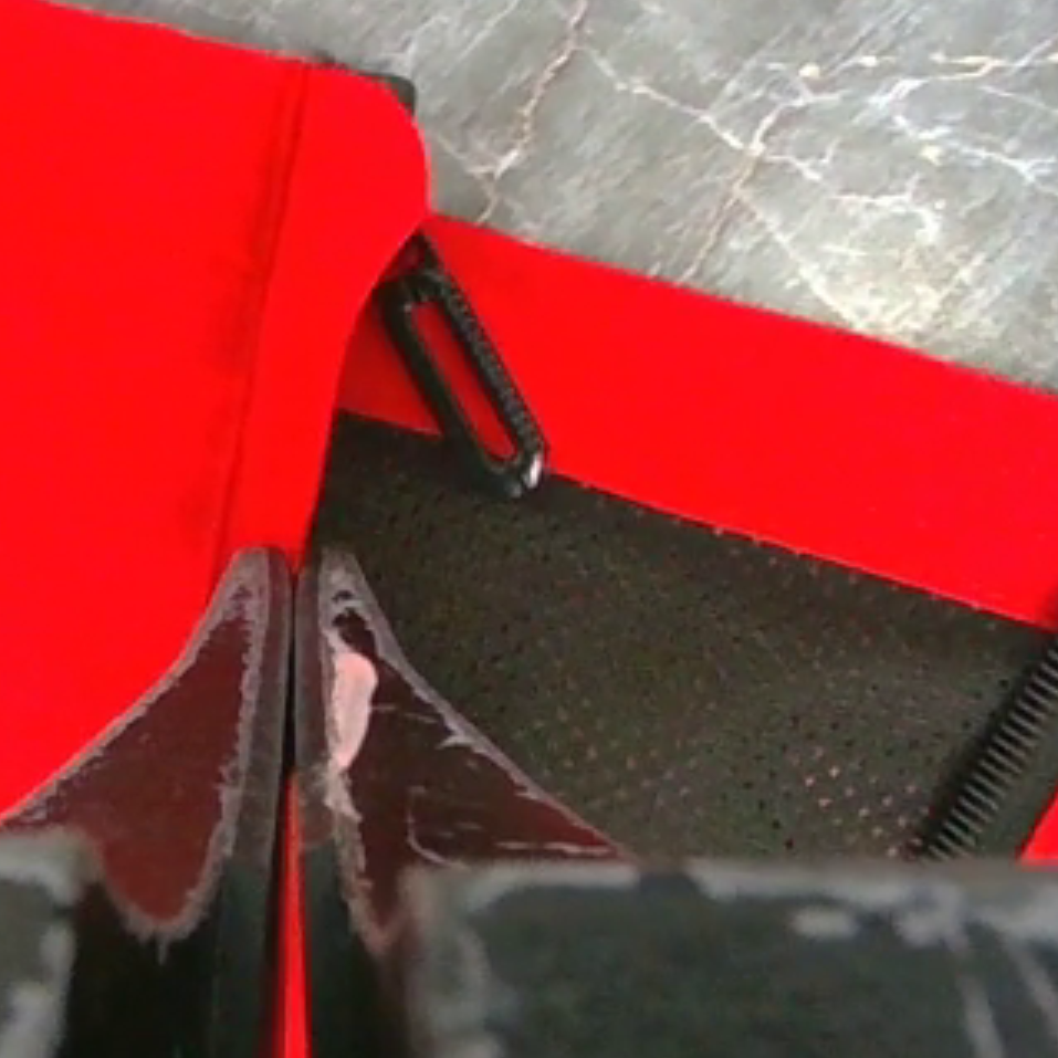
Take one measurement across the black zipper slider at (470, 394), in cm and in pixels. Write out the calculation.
Real size ≈ 2.8 cm
Opposite edges: (398, 263), (525, 493)
Size in the image = √((525 - 398)² + (493 - 263)²) = 263 px
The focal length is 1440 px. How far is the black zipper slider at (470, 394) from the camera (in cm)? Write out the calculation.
Depth = focal length × real size / size in the image = 1440 × 2.8 / 263 = 15.3 cm
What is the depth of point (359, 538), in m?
0.158
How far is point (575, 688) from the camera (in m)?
0.156
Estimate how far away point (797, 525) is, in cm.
15.0
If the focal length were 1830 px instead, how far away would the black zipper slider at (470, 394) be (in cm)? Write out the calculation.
Depth = focal length × real size / size in the image = 1830 × 2.8 / 263 = 19.5 cm
